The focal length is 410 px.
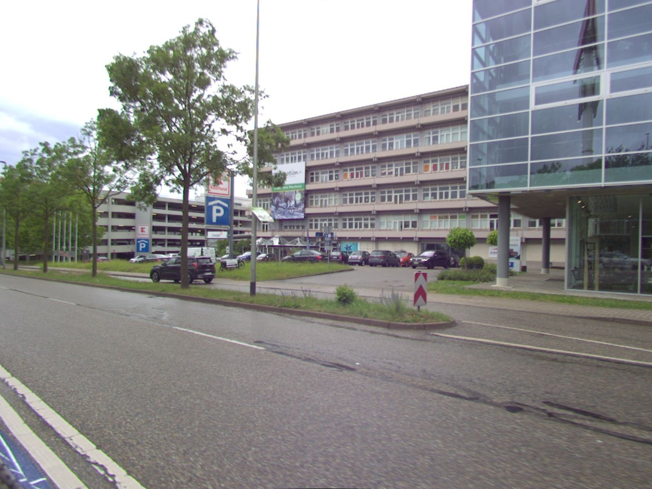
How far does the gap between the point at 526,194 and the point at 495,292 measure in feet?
16.2

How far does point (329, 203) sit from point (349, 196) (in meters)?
4.48

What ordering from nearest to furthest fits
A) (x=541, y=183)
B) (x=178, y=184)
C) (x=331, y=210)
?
(x=541, y=183), (x=178, y=184), (x=331, y=210)

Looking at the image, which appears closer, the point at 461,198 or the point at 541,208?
the point at 541,208

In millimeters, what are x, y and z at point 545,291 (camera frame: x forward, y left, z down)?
(16939, -9147, 1882)

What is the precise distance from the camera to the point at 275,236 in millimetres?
79473

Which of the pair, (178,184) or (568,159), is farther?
(178,184)

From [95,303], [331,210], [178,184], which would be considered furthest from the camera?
[331,210]

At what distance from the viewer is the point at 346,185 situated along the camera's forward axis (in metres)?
70.1

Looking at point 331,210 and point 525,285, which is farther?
point 331,210

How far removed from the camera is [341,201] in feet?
236

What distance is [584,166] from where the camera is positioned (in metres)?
15.8

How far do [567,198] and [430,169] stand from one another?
46.5m

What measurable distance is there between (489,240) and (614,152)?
1443cm

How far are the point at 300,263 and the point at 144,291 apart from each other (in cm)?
1432

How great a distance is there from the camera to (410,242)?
64228mm

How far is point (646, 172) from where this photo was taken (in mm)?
15001

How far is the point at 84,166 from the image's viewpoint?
21059mm

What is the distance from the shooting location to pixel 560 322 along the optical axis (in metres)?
9.78

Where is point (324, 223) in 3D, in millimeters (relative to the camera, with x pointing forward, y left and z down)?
(75917, 298, -3893)

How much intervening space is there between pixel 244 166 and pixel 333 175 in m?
58.6

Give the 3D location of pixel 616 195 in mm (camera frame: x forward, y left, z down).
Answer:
(17295, -12391, -2031)

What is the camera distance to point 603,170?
51.9ft
